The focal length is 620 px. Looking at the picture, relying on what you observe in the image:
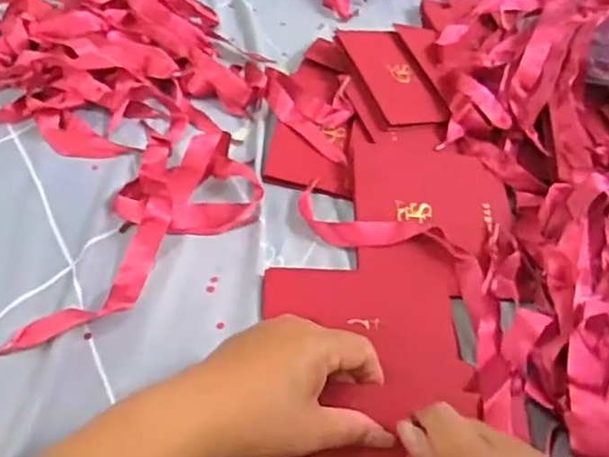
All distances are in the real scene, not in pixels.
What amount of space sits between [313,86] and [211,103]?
0.102 m

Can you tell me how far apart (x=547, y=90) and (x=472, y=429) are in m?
0.371

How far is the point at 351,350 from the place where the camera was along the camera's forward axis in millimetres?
379

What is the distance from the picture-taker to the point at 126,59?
57.4 centimetres

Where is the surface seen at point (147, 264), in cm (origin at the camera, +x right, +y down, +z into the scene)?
(-11.7, 2.6, 47.0)

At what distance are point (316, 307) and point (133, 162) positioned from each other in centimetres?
20.6

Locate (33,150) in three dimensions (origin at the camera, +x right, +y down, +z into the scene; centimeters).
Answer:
(-23.2, -6.7, 52.7)

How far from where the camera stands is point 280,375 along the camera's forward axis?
0.348 metres

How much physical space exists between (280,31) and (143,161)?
280mm

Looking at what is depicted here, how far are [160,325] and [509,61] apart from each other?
424mm

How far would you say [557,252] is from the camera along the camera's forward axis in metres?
0.489

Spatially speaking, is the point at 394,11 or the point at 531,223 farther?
the point at 394,11

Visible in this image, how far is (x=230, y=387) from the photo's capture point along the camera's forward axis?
342 mm

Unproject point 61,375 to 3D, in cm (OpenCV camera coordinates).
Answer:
(-15.3, 9.1, 40.3)

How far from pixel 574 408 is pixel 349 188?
0.766 feet

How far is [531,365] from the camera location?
0.454 m

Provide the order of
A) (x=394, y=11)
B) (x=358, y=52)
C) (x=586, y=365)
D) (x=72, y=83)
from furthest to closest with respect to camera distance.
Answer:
(x=394, y=11) > (x=358, y=52) > (x=72, y=83) > (x=586, y=365)

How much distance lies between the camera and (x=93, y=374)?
41.3 centimetres

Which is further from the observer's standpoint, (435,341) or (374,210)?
(374,210)

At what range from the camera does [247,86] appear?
591 millimetres

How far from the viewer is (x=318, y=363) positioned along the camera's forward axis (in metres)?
0.361

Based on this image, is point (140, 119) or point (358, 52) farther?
point (358, 52)

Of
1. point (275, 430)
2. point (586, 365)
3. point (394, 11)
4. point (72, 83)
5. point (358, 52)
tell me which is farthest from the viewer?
point (394, 11)
